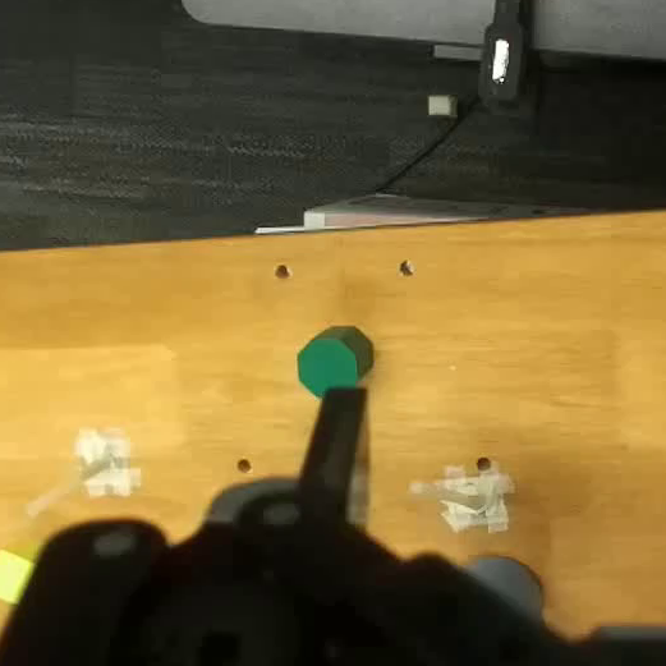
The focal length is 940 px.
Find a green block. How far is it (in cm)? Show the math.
Position in the image: (338, 356)
Edges: (298, 370), (373, 347)
Size in the image = sqrt((373 - 298)**2 + (370 - 347)**2) = 78 px
Actual size ~ 4.7 cm
Depth = focal length * actual size / size in the image = 940 * 4.7 / 78 = 56.6 cm
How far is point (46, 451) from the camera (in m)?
0.643
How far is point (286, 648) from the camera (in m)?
0.115
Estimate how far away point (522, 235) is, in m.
0.560
